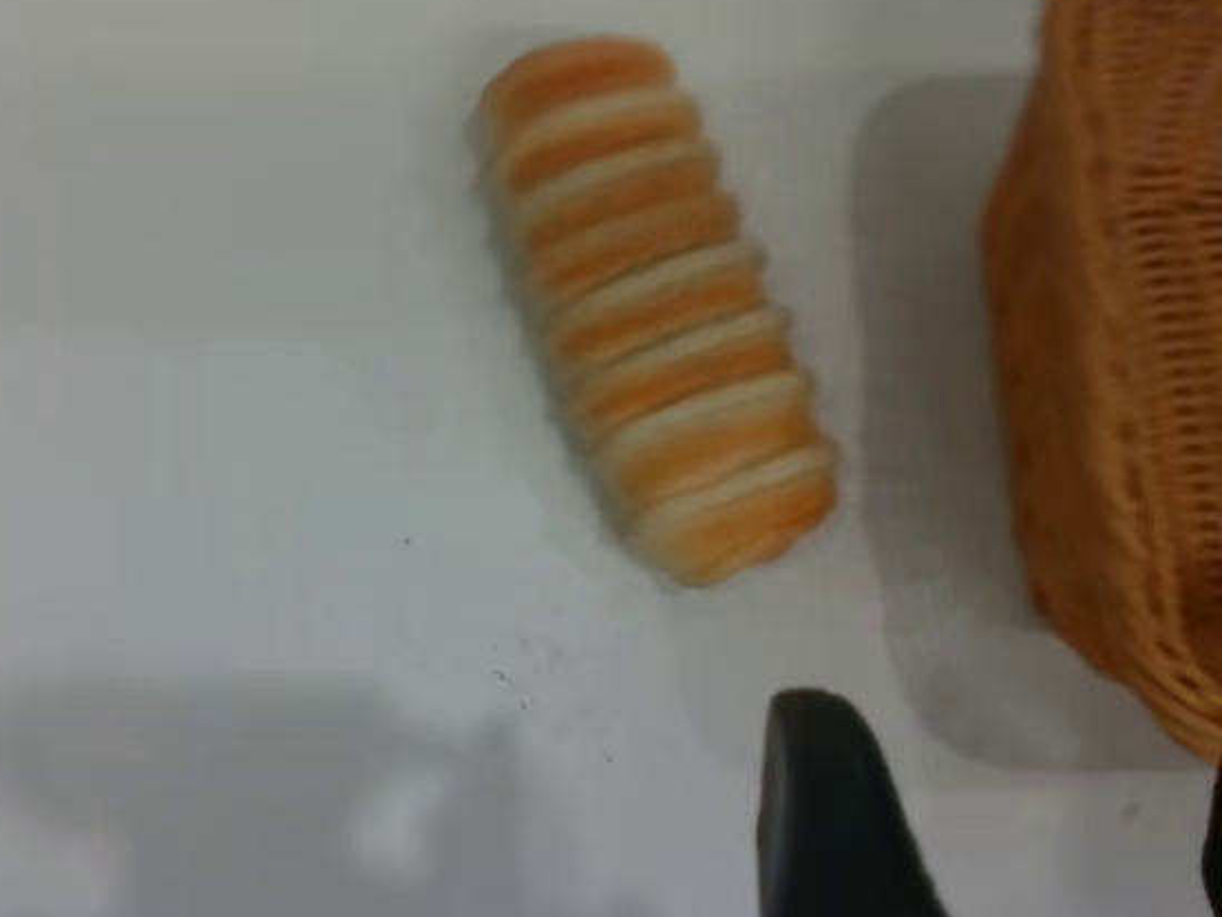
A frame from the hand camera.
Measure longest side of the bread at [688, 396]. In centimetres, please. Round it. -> About 13 cm.
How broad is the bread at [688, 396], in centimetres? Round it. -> About 5 cm.
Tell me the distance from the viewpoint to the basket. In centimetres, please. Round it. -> About 28 cm.
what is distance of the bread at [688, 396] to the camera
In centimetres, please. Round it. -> About 30 cm.
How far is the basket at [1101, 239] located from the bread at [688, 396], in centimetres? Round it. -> About 9 cm.
